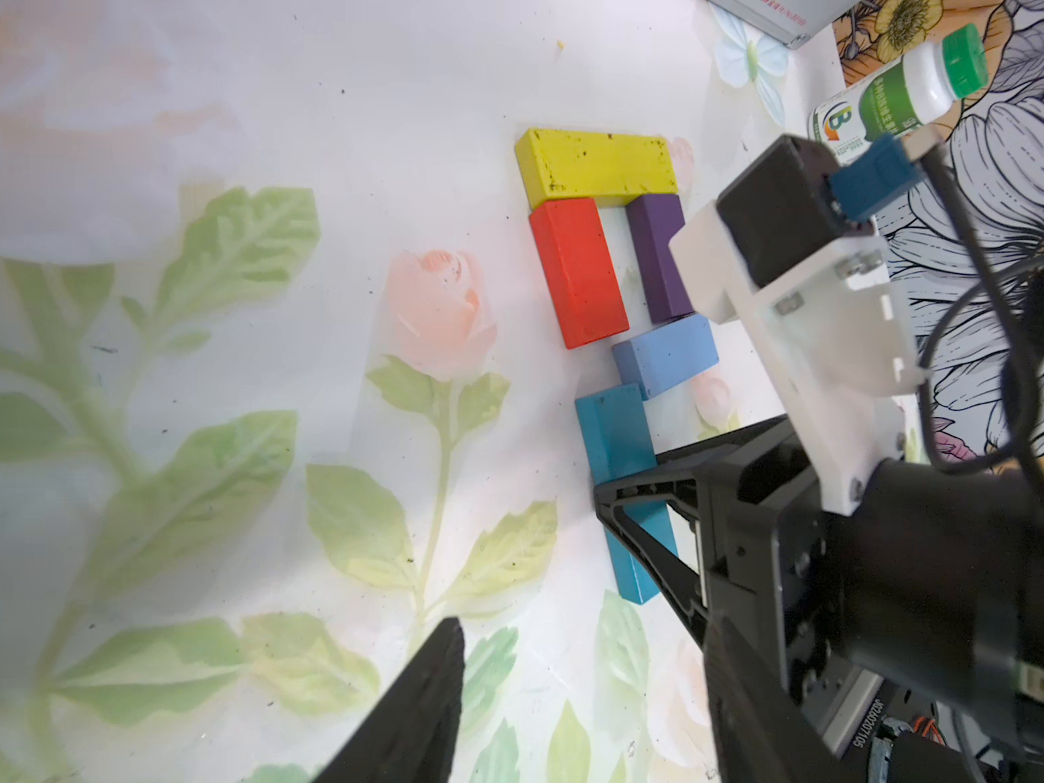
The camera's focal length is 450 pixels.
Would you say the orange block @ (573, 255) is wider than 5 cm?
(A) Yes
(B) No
B
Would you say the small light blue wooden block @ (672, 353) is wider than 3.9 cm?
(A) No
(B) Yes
A
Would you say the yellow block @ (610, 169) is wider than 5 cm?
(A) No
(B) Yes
A
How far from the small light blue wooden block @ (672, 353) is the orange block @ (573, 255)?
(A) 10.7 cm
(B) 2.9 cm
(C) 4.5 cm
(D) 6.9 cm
D
